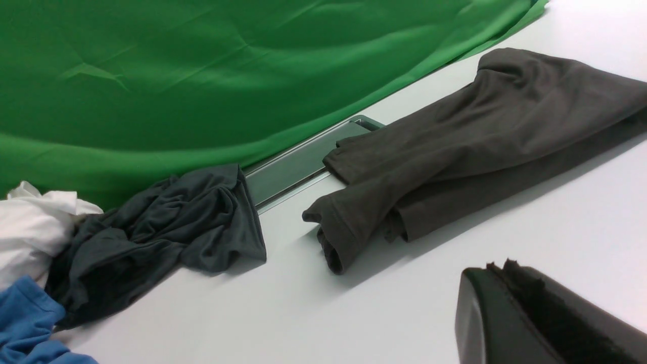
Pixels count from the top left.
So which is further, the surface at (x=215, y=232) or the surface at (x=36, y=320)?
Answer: The surface at (x=215, y=232)
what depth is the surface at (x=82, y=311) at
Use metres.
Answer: 0.487 metres
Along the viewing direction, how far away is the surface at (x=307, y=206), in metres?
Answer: 0.543 metres
